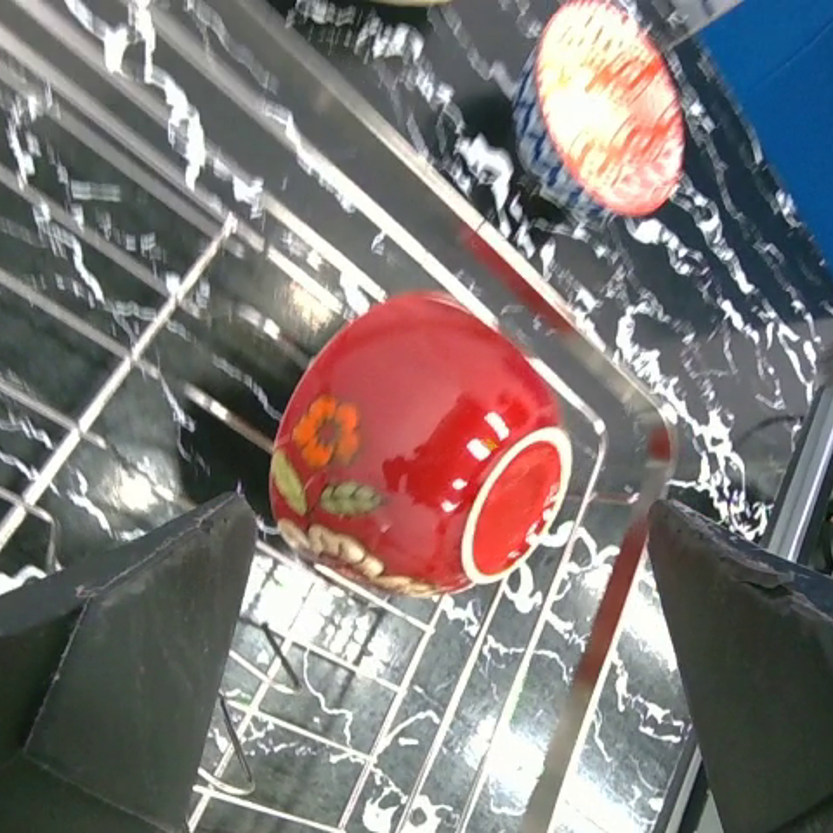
### Between the patterned bowl located at (x=596, y=99) and the image centre, which has the larger pixel x-coordinate, the centre or the object?
1) the object
2) the centre
1

### Would the patterned bowl located at (x=596, y=99) survive a crop that discards the right half of the image?
1) no
2) yes
1

